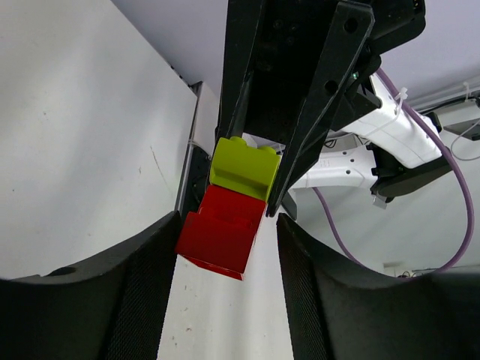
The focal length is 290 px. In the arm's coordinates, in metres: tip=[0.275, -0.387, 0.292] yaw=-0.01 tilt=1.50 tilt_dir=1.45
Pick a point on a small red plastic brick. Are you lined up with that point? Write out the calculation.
Small red plastic brick: pixel (220, 232)
Where the gripper would land, going straight down: (227, 216)
Gap right in the picture ≈ -0.012 m
Gap up in the picture ≈ -0.014 m
Picture right, in the arm's axes = (cos(yaw), sin(yaw)) = (cos(-0.01), sin(-0.01)) = (1.000, -0.010)
Picture up, in the arm's axes = (-sin(yaw), cos(yaw)) = (0.010, 1.000)
Move = gap right × picture right + gap up × picture up = -0.012 × (1.000, -0.010) + (-0.014) × (0.010, 1.000) = (-0.012, -0.014) m
New position = tip + move = (0.275, -0.387) + (-0.012, -0.014) = (0.263, -0.401) m
Length of the move = √((-0.012)² + (-0.014)²) = 0.018 m
Lined up (within 0.02 m)? 0.018 < 0.02, so yes
